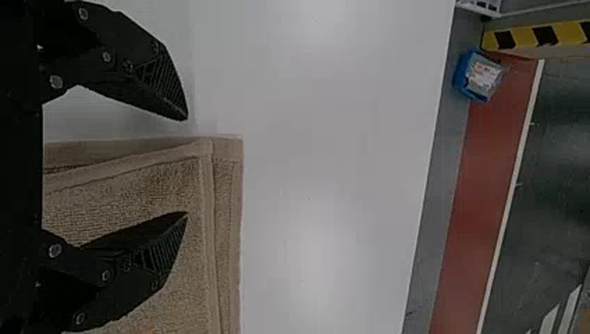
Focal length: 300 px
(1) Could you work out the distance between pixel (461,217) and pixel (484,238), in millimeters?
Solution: 531 mm.
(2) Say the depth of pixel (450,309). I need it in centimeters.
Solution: 237.5 cm.
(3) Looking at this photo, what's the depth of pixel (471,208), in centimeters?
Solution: 217.5 cm.
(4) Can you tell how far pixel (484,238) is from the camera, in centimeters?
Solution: 243.7 cm.
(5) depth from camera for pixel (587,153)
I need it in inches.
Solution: 136.2 in.
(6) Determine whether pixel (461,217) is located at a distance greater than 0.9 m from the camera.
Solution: Yes.
